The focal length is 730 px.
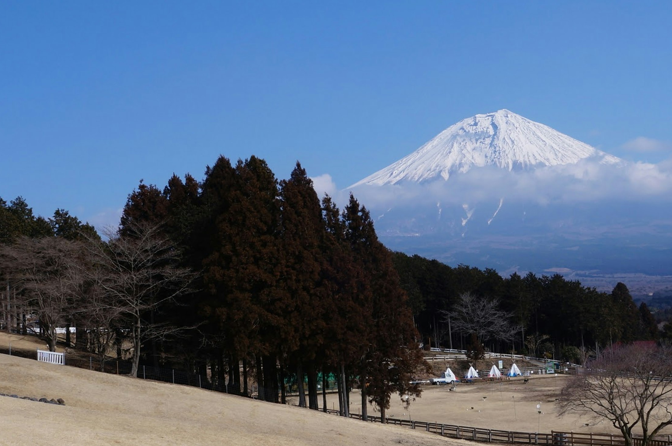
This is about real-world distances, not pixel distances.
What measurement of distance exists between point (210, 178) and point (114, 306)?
11864mm

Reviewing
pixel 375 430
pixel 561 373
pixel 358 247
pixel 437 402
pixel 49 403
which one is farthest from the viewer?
pixel 561 373

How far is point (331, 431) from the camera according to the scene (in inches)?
1019

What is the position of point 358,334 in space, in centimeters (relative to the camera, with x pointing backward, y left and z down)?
(-3703, -114, 576)

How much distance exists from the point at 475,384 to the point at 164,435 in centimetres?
5193

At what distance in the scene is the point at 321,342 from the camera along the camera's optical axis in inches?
1418

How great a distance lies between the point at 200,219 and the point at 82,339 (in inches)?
860

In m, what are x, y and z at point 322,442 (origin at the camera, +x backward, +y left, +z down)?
(-23.07, 0.44, 7.12)

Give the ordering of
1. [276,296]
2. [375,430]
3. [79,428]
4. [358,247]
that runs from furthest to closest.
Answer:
[358,247]
[276,296]
[375,430]
[79,428]

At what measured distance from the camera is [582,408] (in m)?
40.8

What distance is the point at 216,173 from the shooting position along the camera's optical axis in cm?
4519

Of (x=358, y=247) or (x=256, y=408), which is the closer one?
(x=256, y=408)

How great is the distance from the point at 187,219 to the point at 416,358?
15350 millimetres

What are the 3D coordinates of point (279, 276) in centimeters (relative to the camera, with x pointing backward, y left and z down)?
(-3597, 278, 269)

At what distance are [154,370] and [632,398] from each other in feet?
84.5

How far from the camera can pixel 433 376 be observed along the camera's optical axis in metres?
68.3

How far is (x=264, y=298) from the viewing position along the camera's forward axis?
35006 millimetres

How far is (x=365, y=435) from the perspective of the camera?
85.8 feet

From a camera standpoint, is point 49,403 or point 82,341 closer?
point 49,403

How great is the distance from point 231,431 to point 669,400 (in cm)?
2128

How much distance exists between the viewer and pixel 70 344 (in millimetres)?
58033

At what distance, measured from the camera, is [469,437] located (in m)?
35.6

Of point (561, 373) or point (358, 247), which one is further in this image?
point (561, 373)
